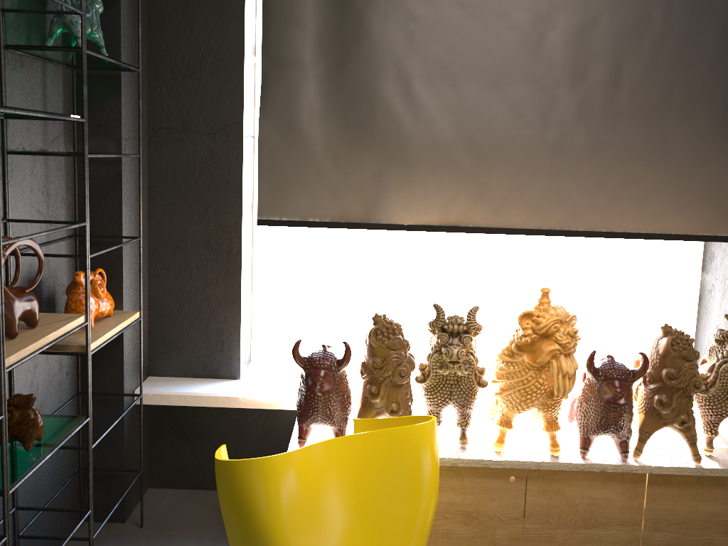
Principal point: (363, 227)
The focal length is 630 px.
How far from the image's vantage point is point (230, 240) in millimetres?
2912

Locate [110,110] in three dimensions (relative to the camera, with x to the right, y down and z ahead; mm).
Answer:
(-1030, -475, 2556)

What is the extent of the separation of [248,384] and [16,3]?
181cm

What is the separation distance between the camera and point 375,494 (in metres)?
1.72

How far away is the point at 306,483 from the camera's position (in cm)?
161

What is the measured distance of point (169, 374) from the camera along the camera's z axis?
2.99 m

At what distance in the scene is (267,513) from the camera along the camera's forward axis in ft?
5.02

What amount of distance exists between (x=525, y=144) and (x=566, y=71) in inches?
14.7

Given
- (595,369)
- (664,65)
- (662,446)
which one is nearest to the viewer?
(595,369)

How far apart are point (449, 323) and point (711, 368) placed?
1.03 m

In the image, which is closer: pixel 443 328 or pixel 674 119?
pixel 443 328

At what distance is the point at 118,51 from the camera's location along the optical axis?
8.30 feet

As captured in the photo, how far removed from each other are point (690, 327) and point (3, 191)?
3149mm

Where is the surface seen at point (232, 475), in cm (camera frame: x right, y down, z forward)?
(-33, 62, 157)

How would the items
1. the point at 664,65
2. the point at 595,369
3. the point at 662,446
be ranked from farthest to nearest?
the point at 664,65
the point at 662,446
the point at 595,369

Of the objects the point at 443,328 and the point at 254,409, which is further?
the point at 254,409

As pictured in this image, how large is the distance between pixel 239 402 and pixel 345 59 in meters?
1.60

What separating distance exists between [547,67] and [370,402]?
166cm

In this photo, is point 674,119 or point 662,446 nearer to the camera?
point 662,446

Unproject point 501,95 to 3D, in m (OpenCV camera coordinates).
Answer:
(0.62, -0.59, 2.83)

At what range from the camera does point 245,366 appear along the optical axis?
311cm

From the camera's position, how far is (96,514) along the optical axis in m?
2.75

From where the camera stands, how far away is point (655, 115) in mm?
2831
